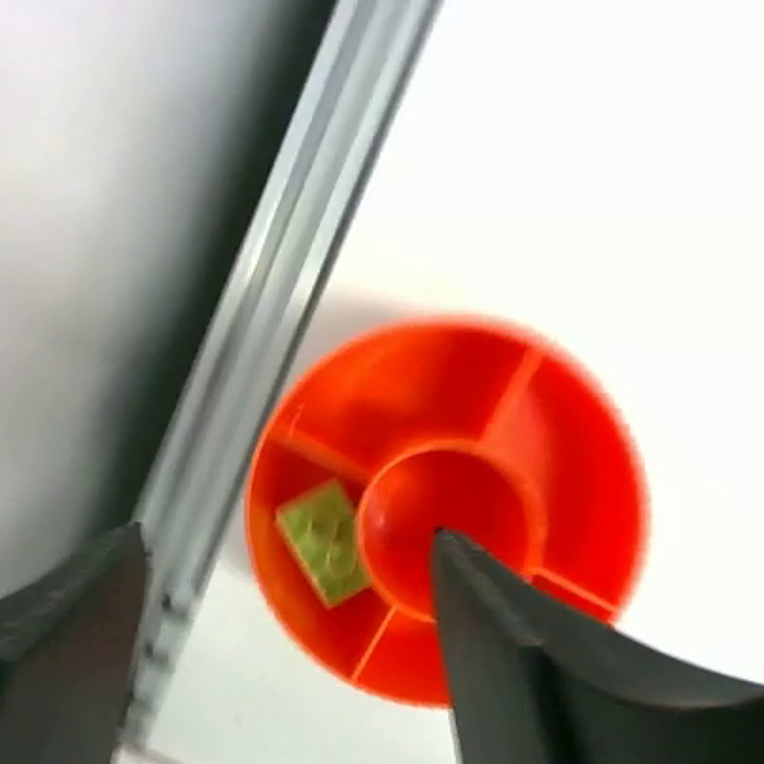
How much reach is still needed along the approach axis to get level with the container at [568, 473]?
0.106 m.

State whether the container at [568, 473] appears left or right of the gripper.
Right.

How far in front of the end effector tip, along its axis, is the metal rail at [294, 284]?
0.240 m.

